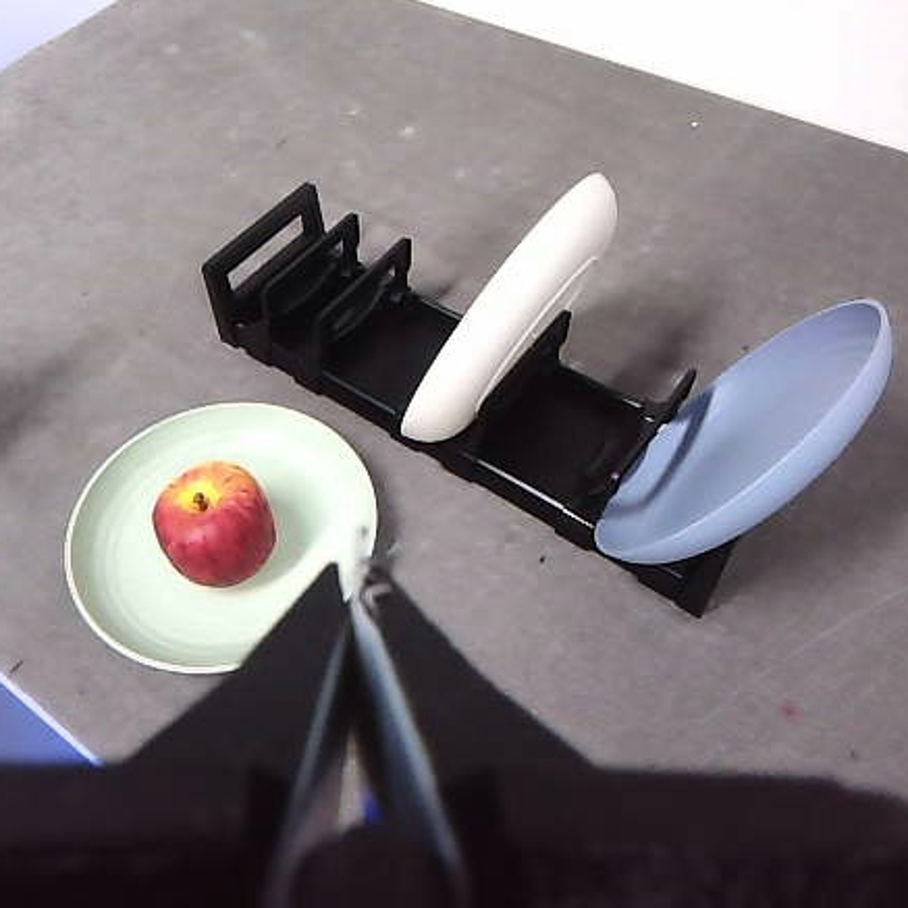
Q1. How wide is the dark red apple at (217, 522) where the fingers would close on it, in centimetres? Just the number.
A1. 6.9

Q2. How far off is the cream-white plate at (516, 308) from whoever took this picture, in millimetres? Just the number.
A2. 496

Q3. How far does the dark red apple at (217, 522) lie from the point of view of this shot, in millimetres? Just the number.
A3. 544

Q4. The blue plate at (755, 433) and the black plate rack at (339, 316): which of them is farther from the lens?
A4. black plate rack

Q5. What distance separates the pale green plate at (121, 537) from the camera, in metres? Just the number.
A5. 0.612

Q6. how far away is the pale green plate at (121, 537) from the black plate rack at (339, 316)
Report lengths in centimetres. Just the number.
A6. 21.0

